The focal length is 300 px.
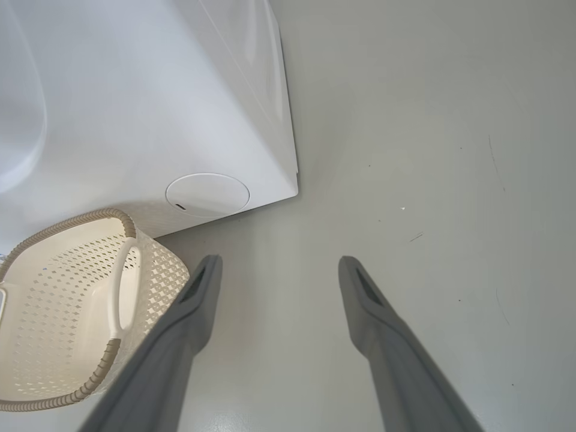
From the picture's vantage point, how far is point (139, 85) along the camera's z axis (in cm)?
22.6

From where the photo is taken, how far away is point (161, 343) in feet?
0.211

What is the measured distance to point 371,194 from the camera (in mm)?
388

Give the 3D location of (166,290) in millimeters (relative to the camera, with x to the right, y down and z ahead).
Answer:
(-149, 91, 353)

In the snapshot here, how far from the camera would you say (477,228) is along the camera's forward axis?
0.326 meters

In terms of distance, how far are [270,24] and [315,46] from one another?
0.093 metres

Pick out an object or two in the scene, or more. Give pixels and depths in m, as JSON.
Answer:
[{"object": "basket", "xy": [62, 324], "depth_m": 0.459}, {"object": "washing machine", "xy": [127, 120], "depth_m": 0.256}]

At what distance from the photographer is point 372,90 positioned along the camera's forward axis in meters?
0.455

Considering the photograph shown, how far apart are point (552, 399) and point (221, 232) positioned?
1.346 ft

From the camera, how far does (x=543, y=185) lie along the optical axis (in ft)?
1.043

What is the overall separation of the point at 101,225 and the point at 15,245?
0.188m

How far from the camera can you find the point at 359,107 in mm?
453

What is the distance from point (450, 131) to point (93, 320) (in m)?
0.622

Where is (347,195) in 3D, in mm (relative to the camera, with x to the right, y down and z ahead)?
(79, -28, 401)

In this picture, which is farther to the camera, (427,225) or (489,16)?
(489,16)

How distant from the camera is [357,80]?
0.474m

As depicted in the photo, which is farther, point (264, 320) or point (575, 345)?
point (264, 320)

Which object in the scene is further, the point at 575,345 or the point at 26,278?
the point at 26,278
